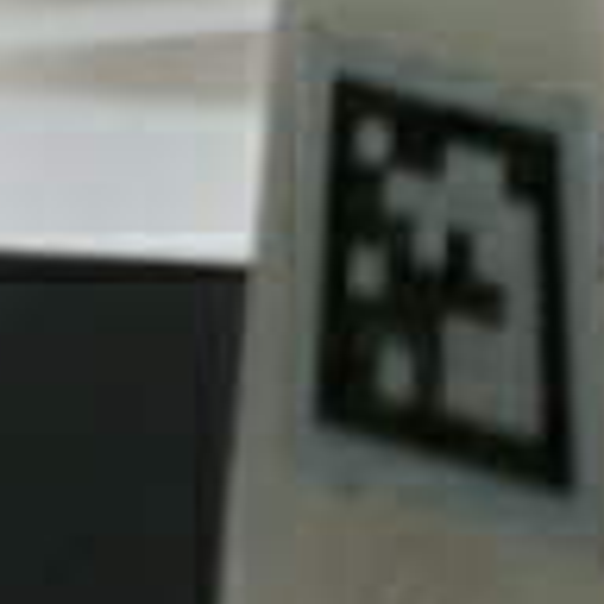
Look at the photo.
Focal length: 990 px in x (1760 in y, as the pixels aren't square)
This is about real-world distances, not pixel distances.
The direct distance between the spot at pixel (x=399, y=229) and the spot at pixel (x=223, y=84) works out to 6 centimetres.
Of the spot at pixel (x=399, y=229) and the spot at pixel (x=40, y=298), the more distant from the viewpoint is the spot at pixel (x=40, y=298).
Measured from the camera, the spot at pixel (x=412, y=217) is 8 centimetres away.
